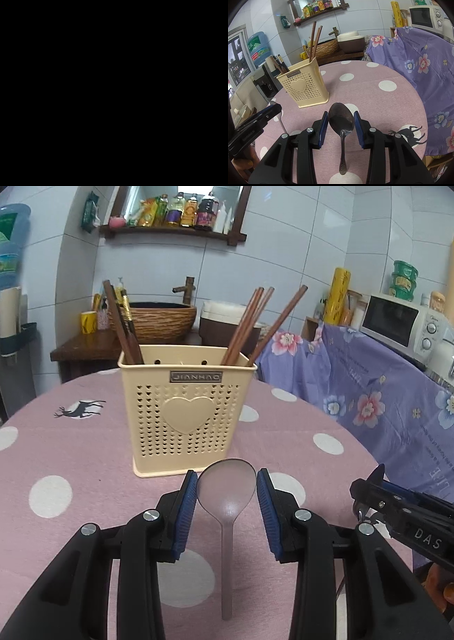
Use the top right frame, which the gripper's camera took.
Question: what's the real distance the point at [319, 49] to the metal spoon located at [341, 121]
Give it in centimeters. Number only.
Answer: 76.8

Question: what's the real distance the point at [394, 33] to the point at [360, 123]
Give it in centimeters. Number only.
Answer: 126.5

Question: what's the real distance the point at [331, 25] to the point at [274, 78]
Give it in centimeters. Number only.
Answer: 95.9

Question: what's the real distance the point at [352, 154] to the point at [312, 68]
Give it in centimeters. Number only.
Answer: 24.1

Question: Camera distance of the metal spoon located at [341, 121]? Give it in centimeters. Number only.
Answer: 12.1

Question: Which one is more in the foreground, the point at [319, 49] or the point at [312, 68]?
Answer: point at [312, 68]

Question: Depth to the point at [360, 123], please. Give it in centimeters. Number only.
Answer: 9.2

Question: Which of the point at [352, 154] and the point at [394, 33] is at the front, depth-wise?
Answer: point at [352, 154]

